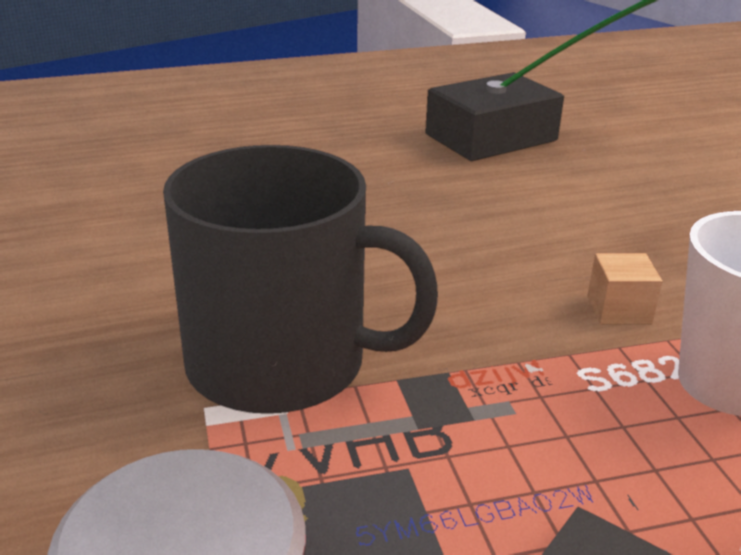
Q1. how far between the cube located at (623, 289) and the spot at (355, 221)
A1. 6.5 inches.

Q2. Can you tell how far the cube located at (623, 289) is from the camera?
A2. 17.5 inches.

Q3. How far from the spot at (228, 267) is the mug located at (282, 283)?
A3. 0.9 inches.

